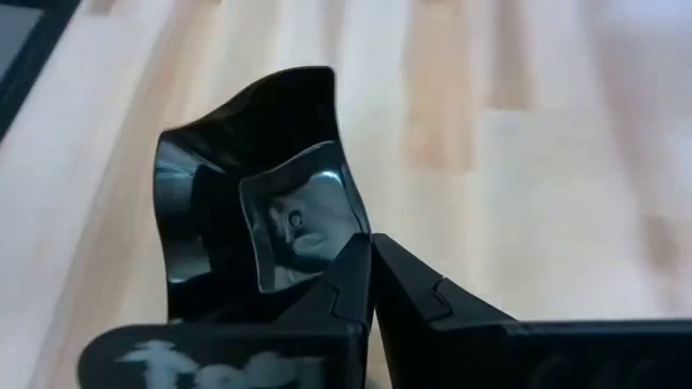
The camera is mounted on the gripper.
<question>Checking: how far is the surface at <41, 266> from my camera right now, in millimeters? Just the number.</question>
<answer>173</answer>
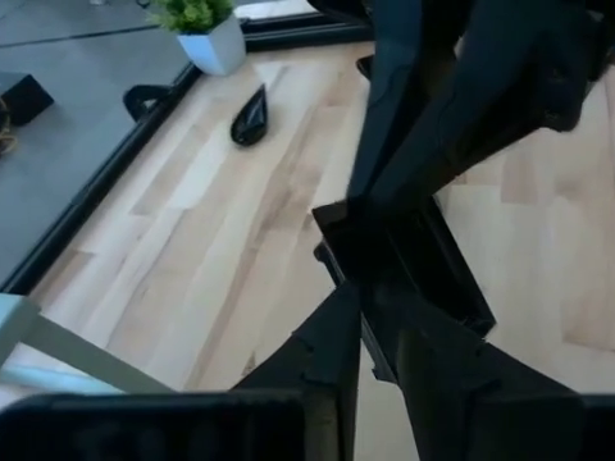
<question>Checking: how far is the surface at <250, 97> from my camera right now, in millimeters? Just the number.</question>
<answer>528</answer>
